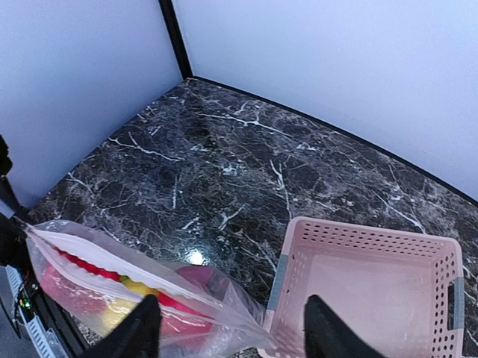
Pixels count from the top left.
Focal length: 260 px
1. How much do the fingers need to go left or right to get in line with the pink basket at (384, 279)? I need it in centimetres. Use a full sentence.
Relative to the jaws, the side-to-side position of the pink basket is 26 cm right.
2. How far to go forward till I'm level with the pink basket? I need it in centimetres. Use a full sentence.
Along where the gripper points, the separation between its tips and the pink basket is 19 cm.
3. Along the approach direction, how far is the bag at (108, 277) past the fingertips? I need it in centimetres. Use a full sentence.
Ignoring sideways offset, the bag is ahead of the fingertips along the gripper's axis by 4 cm.
4. which way to nudge the arm for the bag, left or right
Use a full sentence.
In this image, the bag sits on the gripper's left.
